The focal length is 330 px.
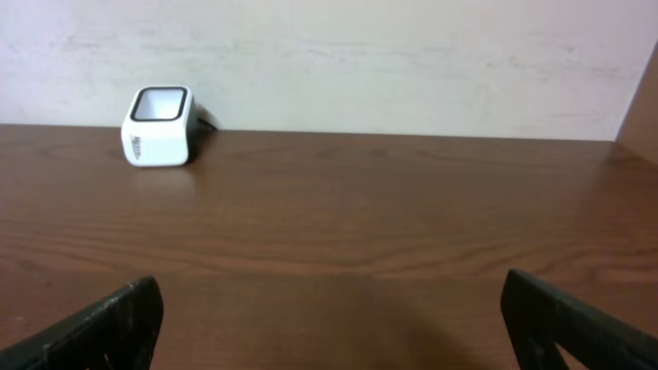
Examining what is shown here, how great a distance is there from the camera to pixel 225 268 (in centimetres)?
32.1

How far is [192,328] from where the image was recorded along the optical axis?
26.5cm

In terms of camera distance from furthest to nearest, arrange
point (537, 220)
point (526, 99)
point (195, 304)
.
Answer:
1. point (526, 99)
2. point (537, 220)
3. point (195, 304)

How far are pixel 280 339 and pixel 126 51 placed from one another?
0.53 metres

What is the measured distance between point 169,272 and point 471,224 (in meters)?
0.33

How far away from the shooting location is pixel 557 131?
611 millimetres

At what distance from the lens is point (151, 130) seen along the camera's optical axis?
18.02 inches

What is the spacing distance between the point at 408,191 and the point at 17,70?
66.9cm

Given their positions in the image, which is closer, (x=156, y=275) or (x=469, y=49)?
(x=156, y=275)

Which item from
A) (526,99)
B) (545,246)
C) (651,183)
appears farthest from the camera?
(526,99)

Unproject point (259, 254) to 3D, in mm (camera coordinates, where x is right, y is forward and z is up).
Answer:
(-67, 339, -72)

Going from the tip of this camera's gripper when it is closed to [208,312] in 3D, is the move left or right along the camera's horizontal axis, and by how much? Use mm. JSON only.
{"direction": "left", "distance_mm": 99}

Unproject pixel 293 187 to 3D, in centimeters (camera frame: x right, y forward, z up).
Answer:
(-4.4, 44.8, -0.5)

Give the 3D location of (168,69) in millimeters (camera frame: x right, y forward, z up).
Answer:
(-264, 555, 191)

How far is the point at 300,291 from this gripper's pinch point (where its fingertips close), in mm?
215

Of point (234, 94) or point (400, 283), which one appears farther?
point (234, 94)

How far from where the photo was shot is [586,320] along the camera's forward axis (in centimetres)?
6.6

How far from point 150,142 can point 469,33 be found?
0.51 m

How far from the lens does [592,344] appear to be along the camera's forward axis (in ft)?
0.21

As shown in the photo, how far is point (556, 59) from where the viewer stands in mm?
546

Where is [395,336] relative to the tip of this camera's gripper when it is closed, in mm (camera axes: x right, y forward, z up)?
(55, 169, -87)

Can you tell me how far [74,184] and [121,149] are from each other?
10.5 cm

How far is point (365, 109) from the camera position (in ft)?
1.94

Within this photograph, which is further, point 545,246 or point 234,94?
point 234,94

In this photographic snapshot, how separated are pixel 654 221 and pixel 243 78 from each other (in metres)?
0.61

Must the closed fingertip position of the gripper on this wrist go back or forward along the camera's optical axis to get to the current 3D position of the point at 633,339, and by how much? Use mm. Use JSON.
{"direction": "back", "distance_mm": 36}

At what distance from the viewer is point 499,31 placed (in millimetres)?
524
